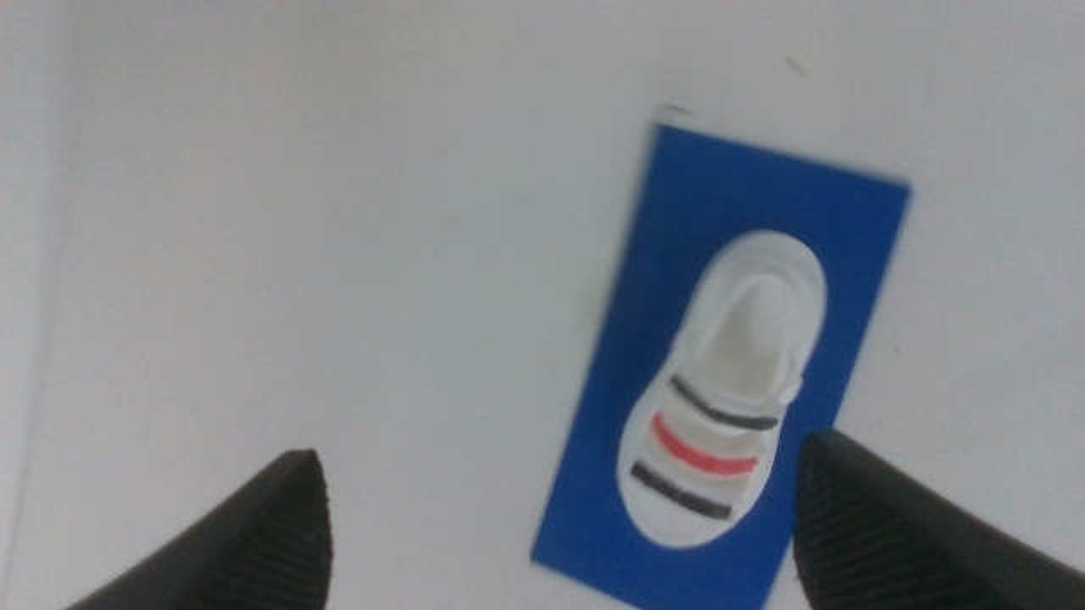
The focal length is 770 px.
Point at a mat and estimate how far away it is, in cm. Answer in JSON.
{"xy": [602, 458], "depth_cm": 32.9}
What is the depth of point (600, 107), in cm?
33.0
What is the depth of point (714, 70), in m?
0.32
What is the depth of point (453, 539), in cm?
34.8
